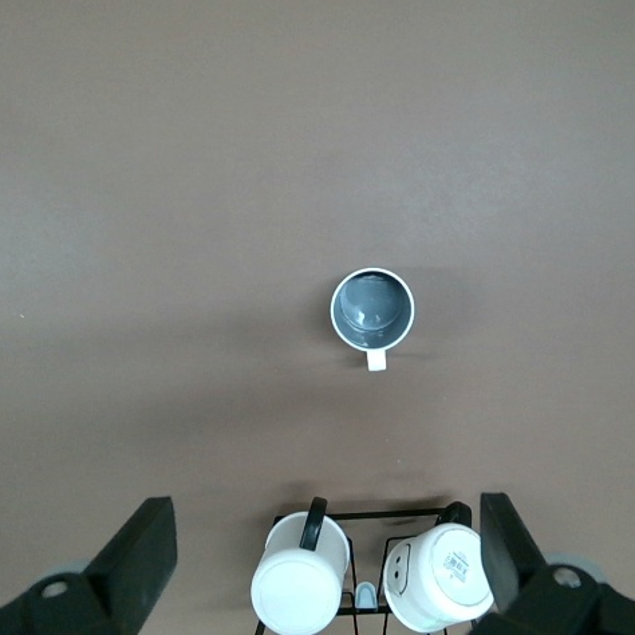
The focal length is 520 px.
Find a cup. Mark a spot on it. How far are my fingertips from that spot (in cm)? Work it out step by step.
Where the fingertips would meet: at (328, 504), depth ≈ 16.4 cm
Cup: at (298, 580), depth ≈ 48.6 cm
Forward = object depth - fingertip depth = 48.6 - 16.4 = 32.2 cm
Right of the fingertips ≈ -5.0 cm
Down from the fingertips ≈ 19.1 cm
Total distance = sqrt(forward^2 + right^2 + down^2) = sqrt(32.2^2 + (-5.0)^2 + 19.1^2) = 37.8 cm
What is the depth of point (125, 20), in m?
0.568
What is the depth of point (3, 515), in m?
0.655
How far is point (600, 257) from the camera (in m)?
0.594
